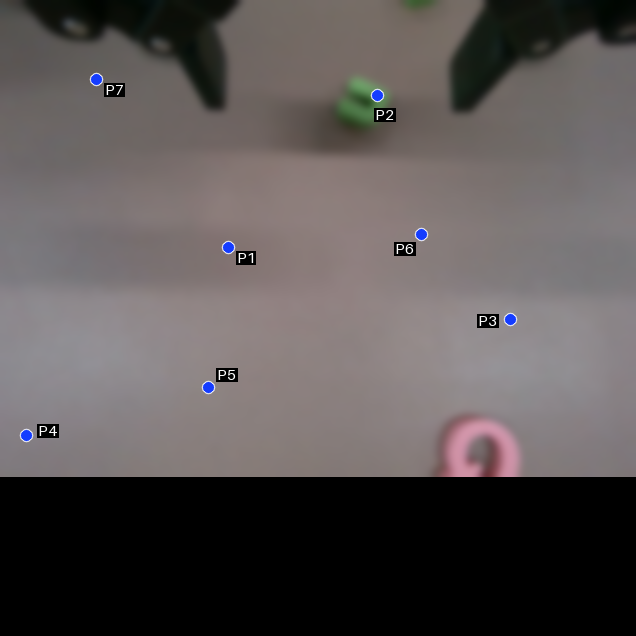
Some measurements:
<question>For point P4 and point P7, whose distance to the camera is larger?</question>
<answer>I'd go with point P7.</answer>
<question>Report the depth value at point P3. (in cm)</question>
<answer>19.7 centimetres.</answer>
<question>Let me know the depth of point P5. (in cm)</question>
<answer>It's 18.6 centimetres away.</answer>
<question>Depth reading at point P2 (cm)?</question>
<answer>The camera is 21.1 centimetres from point P2.</answer>
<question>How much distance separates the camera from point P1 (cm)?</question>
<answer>Its depth is about 20.0 centimetres.</answer>
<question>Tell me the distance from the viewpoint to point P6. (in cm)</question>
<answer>That's 20.5 centimetres.</answer>
